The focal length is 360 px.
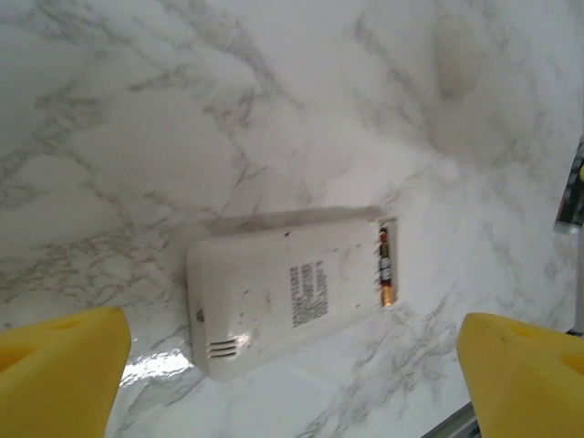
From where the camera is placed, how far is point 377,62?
0.210 meters

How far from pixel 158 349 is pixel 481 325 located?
0.349 ft

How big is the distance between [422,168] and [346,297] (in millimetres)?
123

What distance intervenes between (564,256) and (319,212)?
0.501m

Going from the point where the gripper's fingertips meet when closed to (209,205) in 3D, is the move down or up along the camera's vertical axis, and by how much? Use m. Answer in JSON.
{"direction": "up", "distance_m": 0.034}

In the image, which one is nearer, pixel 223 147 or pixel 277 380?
pixel 223 147

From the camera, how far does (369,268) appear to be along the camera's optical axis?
181mm

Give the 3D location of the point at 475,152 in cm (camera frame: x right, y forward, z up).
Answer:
(15.8, 30.3, 5.5)

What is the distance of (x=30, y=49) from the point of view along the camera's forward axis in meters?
0.103

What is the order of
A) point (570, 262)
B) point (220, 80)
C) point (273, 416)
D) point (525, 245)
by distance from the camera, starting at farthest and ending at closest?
1. point (570, 262)
2. point (525, 245)
3. point (273, 416)
4. point (220, 80)

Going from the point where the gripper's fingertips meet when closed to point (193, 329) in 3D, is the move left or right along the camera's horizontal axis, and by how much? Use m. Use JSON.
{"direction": "left", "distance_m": 0.037}

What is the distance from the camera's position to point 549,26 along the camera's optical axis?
16.90 inches

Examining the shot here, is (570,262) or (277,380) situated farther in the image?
(570,262)

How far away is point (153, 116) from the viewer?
126 mm

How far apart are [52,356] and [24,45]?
89 mm

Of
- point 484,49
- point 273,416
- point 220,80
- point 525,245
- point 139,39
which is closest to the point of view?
point 139,39

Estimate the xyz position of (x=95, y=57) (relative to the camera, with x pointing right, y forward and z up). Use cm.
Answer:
(-6.3, 11.4, 5.1)

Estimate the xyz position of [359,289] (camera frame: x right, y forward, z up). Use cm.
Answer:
(3.4, 17.6, -3.6)

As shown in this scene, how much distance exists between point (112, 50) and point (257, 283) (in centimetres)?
9.4

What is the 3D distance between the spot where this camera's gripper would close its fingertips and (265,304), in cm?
4.4

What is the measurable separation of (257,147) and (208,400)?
0.350 feet

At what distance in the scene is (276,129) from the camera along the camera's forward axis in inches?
6.40

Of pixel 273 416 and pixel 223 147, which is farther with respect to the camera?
pixel 273 416

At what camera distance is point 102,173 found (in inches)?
4.57

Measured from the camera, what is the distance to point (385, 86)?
0.707 feet

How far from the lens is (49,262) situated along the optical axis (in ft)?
0.352

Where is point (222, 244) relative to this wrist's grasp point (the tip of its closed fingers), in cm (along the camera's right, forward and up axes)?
(-2.5, 3.2, 2.0)
